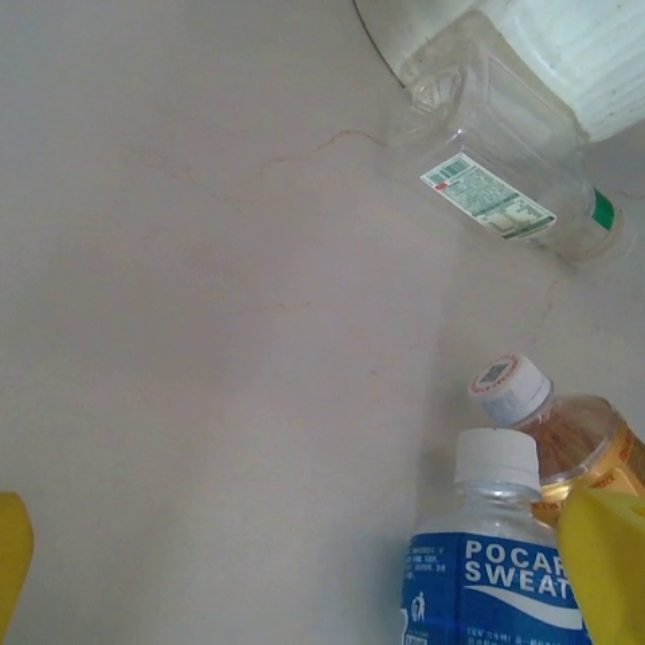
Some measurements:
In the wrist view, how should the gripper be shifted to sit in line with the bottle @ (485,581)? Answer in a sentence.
In the wrist camera view, aligning the jaws with the bottle @ (485,581) takes a move of 6.1 cm to the right and 7.3 cm down.
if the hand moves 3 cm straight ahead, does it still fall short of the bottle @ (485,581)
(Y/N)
Y.
